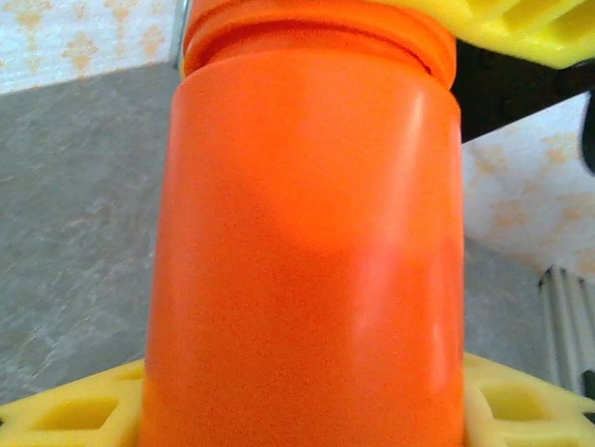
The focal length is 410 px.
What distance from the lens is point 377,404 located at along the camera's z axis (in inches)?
2.09

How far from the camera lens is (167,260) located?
0.198ft

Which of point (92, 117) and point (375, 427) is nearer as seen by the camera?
point (375, 427)

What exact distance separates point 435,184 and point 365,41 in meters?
0.02

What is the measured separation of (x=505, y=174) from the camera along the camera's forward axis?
61.3 centimetres

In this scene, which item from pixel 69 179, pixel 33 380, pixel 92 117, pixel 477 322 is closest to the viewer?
pixel 33 380

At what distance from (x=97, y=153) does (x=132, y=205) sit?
96mm

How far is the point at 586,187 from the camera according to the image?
22.77 inches

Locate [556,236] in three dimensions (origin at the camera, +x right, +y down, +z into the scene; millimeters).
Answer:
(398, 20, 625)

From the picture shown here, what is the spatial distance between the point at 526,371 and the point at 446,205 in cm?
46.8

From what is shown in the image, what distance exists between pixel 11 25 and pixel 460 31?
0.57 metres

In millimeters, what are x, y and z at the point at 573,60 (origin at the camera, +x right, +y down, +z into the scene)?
(48, -28, 70)

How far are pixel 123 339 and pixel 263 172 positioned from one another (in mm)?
304

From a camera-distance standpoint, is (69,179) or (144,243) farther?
(69,179)

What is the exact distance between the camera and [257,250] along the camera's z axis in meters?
0.05

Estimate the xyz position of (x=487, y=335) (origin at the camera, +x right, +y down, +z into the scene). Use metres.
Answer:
(0.216, 0.127, 0.462)

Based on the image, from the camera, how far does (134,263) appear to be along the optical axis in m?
0.37

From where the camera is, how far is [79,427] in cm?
6.8

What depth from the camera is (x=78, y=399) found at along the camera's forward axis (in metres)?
0.07

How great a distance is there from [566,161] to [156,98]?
603mm

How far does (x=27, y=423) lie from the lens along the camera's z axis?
0.199 feet

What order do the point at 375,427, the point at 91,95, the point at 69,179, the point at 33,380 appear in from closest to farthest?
the point at 375,427, the point at 33,380, the point at 69,179, the point at 91,95

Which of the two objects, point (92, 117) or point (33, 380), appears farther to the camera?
point (92, 117)
